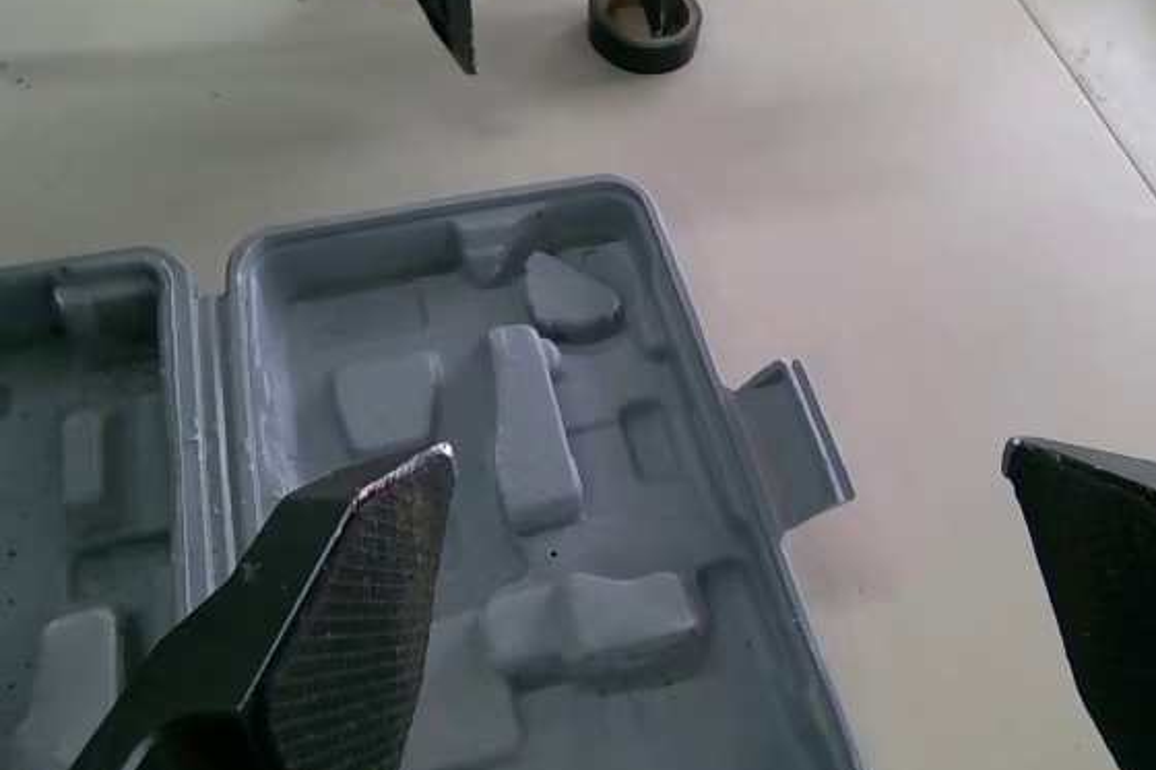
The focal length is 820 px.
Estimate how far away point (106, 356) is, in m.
0.215
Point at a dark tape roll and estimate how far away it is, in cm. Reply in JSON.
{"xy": [622, 38], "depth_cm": 29.1}
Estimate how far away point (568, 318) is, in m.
0.232
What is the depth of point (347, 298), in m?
0.233
